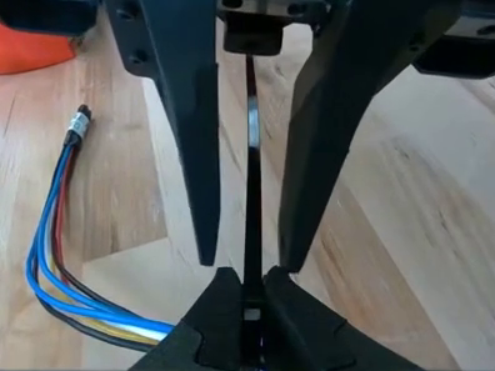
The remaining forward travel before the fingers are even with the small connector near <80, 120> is 17.5 centimetres.
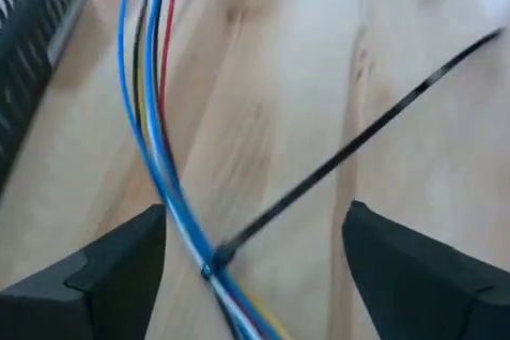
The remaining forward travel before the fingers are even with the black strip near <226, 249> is 4.1 centimetres.
